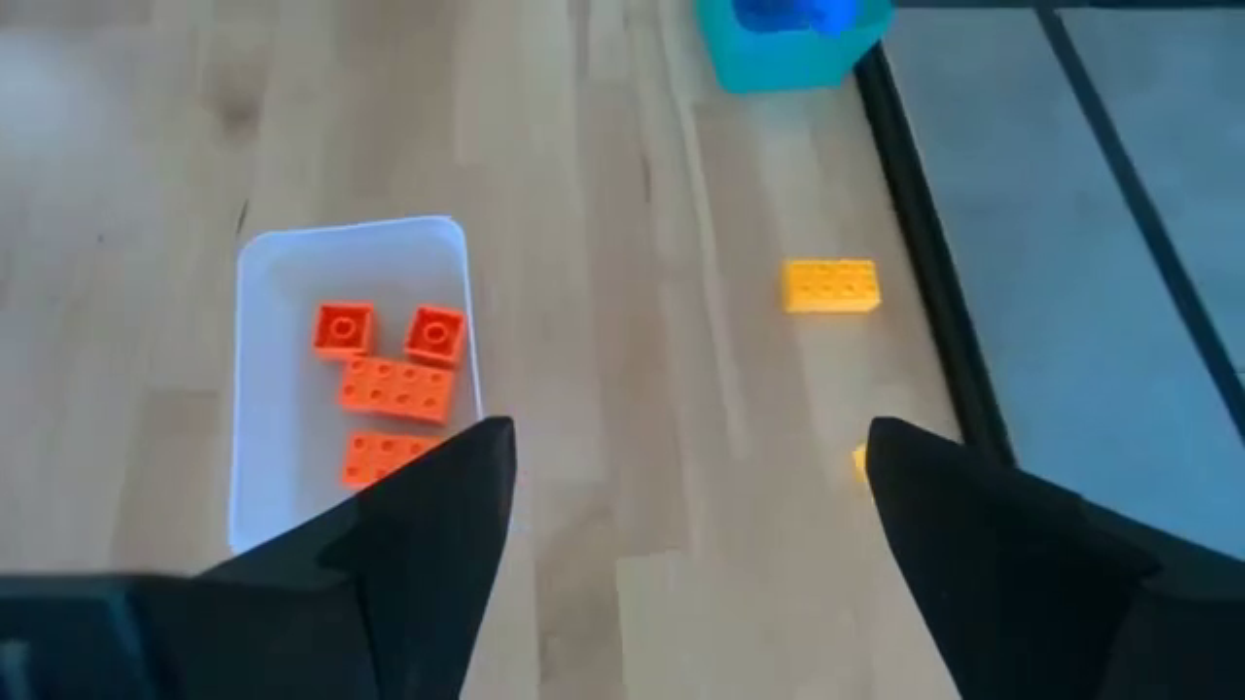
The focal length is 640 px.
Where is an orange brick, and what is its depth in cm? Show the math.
Pixel: (391, 387)
Opposite edges: (342, 381), (450, 398)
Apparent span = √((450 − 342)² + (398 − 381)²) = 109 px
Physical span ≈ 6.6 cm
Distance = focal length × physical span / apparent span = 640 × 6.6 / 109 = 38.8 cm
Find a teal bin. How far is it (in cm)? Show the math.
Pixel: (788, 59)
Opposite edges: (709, 46), (870, 46)
Apparent span = 870 − 709 = 161 px
Physical span ≈ 12.5 cm
Distance = focal length × physical span / apparent span = 640 × 12.5 / 161 = 49.7 cm
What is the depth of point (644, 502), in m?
0.395
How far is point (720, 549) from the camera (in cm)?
38.9
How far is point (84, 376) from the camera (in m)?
0.386
